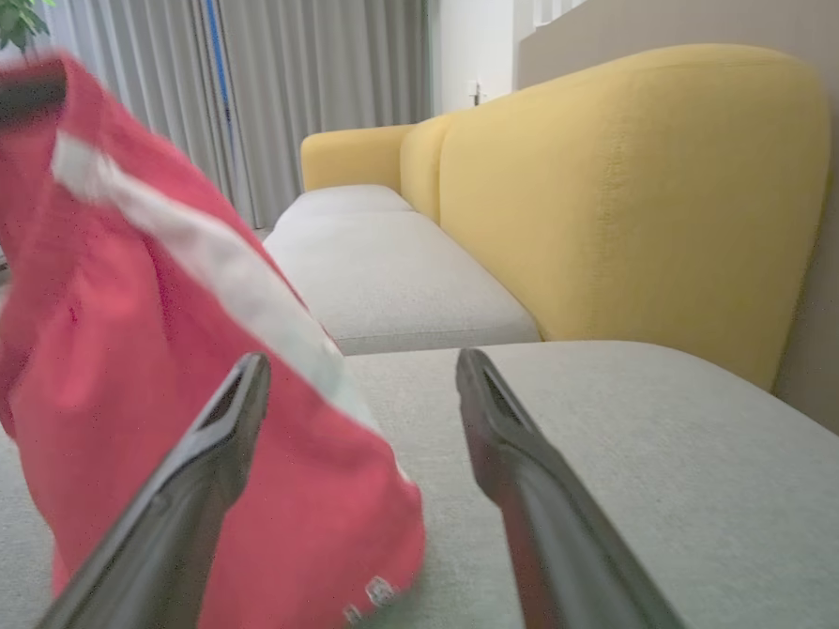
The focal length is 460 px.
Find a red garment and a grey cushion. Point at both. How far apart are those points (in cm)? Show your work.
Red garment: at (149, 294), depth ~ 18.4 cm
Grey cushion: at (395, 287), depth ~ 76.0 cm
Difference in the image plane ~ 15.7 cm
Depth difference = 76.0 - 18.4 = 57.6 cm
Straight-line distance = sqrt(difference in the image plane**2 + depth difference**2) = sqrt(15.7**2 + 57.6**2) = 59.7 cm
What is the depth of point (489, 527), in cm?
26.1
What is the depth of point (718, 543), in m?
0.24
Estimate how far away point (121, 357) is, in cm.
17.5
